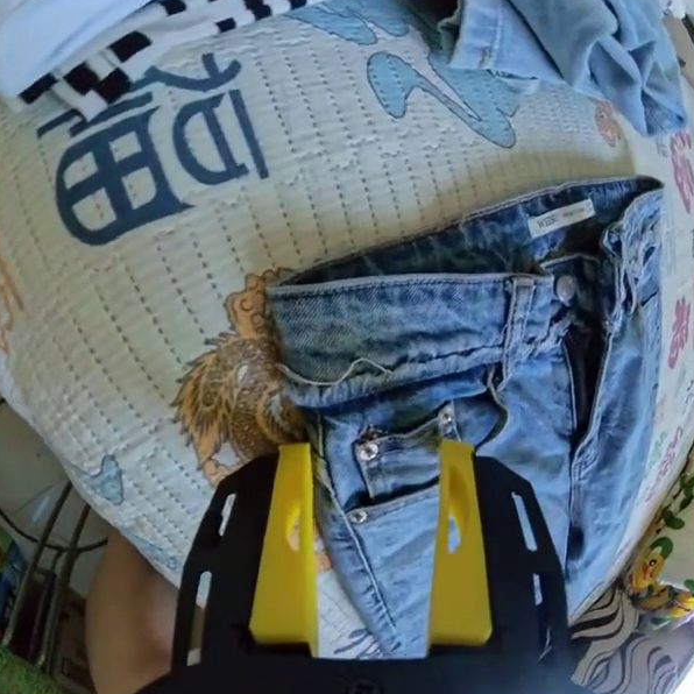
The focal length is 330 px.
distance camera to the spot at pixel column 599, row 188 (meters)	0.201
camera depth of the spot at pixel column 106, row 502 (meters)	0.140
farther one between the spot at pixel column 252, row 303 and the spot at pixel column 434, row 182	spot at pixel column 434, row 182
